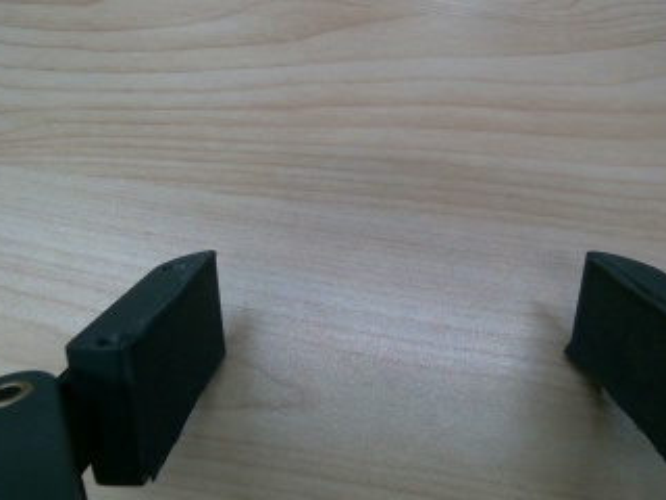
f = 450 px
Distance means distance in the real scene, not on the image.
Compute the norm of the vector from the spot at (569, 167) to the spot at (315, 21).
Just about 99 millimeters.
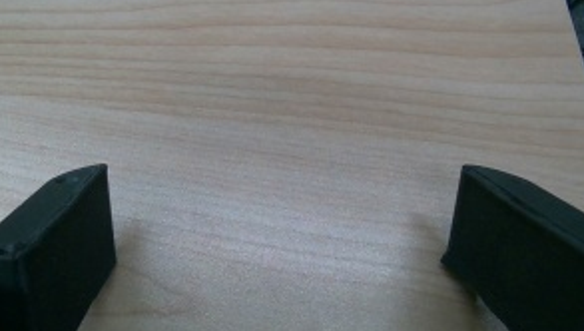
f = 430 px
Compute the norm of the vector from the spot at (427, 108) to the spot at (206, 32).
Just about 71 millimeters.
